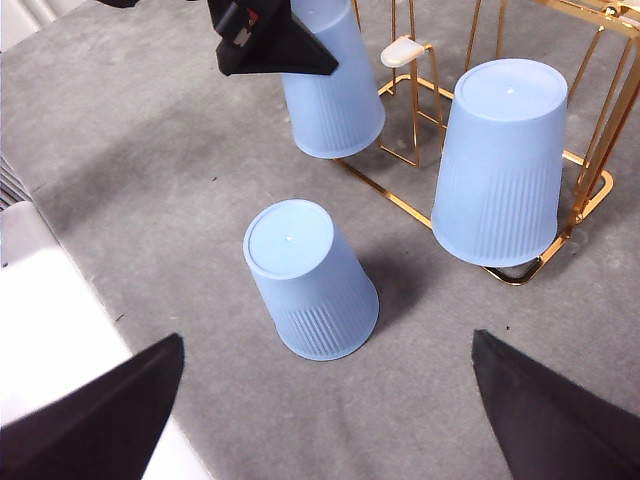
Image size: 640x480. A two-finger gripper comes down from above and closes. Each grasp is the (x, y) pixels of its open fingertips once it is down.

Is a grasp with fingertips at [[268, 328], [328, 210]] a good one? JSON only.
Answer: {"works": true}

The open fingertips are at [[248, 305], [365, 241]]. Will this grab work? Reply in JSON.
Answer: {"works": true}

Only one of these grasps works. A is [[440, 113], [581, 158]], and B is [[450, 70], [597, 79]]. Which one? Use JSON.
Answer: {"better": "A", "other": "misses"}

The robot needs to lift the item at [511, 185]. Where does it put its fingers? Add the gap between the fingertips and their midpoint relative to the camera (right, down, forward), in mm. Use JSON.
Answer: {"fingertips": [[435, 148], [573, 134]], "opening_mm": 74, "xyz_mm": [99, -55, 258]}

